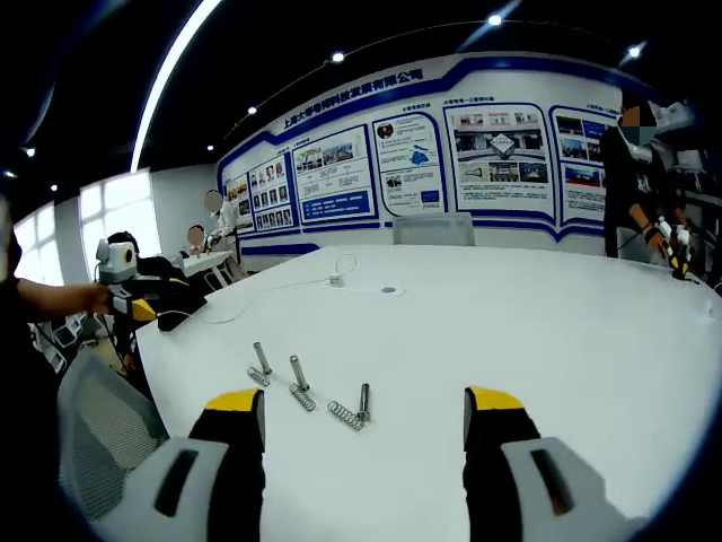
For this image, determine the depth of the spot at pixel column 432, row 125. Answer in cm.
183 cm.
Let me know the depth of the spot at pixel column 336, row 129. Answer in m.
2.34 m.
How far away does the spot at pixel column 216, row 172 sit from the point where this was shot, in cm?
399 cm.
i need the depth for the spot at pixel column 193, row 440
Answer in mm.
72 mm.
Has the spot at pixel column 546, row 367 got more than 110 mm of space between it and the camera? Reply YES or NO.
YES.
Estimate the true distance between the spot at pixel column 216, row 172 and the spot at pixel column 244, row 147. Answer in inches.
51 in.
